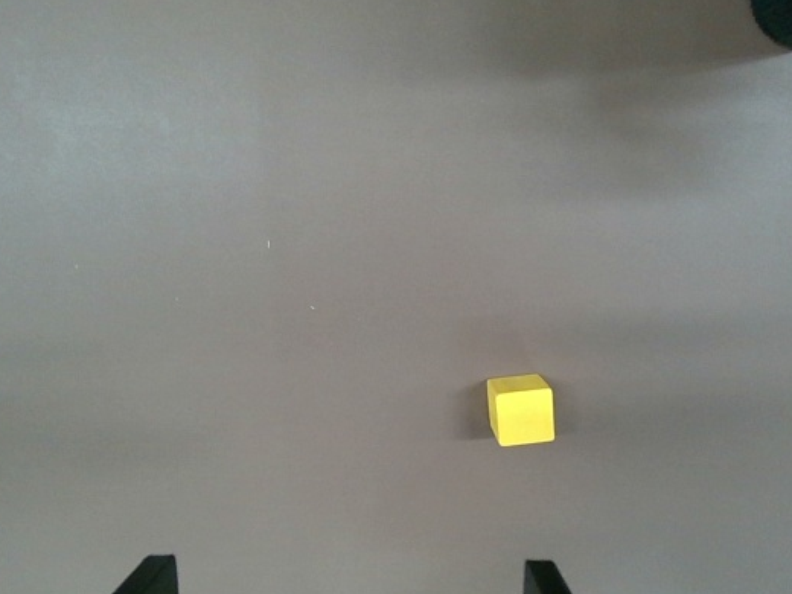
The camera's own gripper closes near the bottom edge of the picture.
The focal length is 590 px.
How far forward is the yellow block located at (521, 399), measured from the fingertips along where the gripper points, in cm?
34.2
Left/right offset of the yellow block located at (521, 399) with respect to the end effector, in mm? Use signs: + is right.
123
